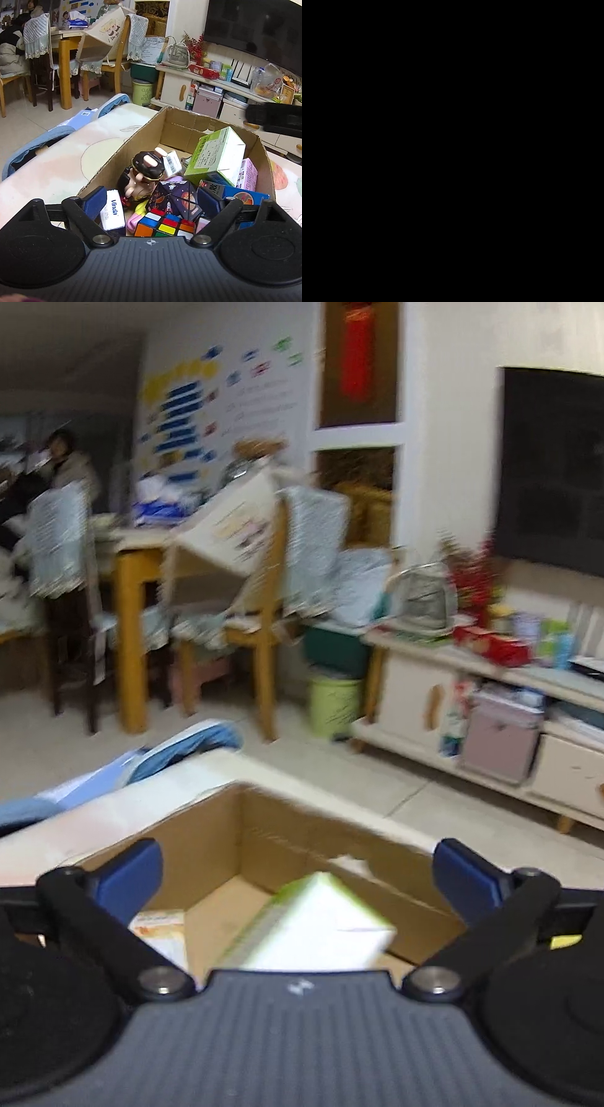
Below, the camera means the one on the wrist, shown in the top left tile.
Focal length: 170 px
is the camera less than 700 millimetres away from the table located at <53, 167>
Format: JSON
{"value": true}
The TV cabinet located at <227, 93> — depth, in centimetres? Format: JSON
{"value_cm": 121.0}
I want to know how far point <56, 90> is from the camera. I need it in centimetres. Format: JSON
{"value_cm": 150.1}
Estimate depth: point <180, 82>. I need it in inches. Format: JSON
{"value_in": 49.8}
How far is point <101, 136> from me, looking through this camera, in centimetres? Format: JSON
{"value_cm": 42.3}
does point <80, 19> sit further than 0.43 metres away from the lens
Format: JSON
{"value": true}
